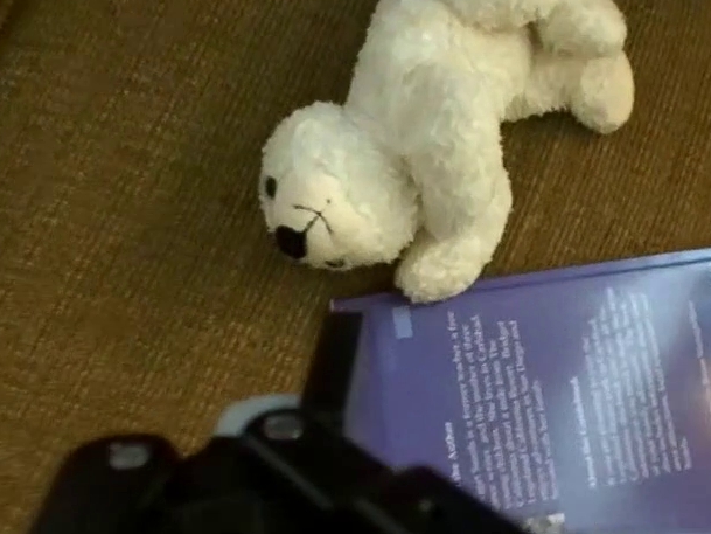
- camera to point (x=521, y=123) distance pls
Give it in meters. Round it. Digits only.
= 0.41
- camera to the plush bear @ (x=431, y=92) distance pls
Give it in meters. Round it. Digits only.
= 0.32
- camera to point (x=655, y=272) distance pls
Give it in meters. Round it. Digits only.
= 0.40
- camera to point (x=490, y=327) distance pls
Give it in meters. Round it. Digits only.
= 0.38
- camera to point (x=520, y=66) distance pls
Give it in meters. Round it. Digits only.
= 0.37
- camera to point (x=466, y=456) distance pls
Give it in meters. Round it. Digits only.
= 0.37
